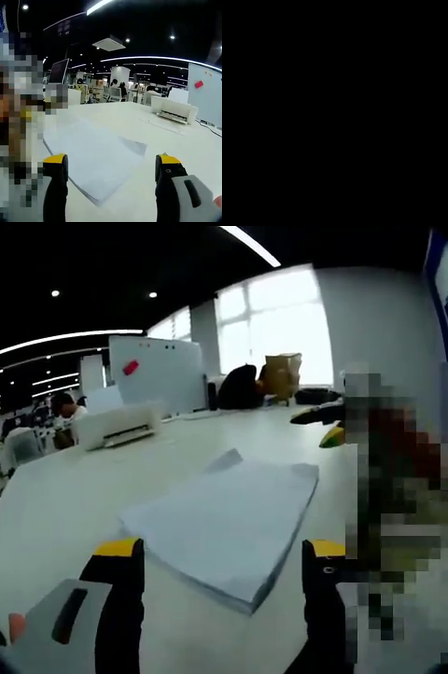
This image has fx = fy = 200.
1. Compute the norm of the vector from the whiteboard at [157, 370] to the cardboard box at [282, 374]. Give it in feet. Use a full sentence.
The distance from the whiteboard at [157, 370] to the cardboard box at [282, 374] is 3.5 feet.
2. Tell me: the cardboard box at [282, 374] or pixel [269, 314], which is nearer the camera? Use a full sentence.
Looking at the cardboard box at [282, 374] and pixel [269, 314], the camera sits closer to the cardboard box at [282, 374].
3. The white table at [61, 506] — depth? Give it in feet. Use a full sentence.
In this image, the depth of the white table at [61, 506] is roughly 0.9 feet.
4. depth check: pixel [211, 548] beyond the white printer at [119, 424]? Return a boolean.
False
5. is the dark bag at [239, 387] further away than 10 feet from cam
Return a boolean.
False
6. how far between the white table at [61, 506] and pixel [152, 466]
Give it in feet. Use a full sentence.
The real-world distance between the white table at [61, 506] and pixel [152, 466] is approximately 0.8 feet.
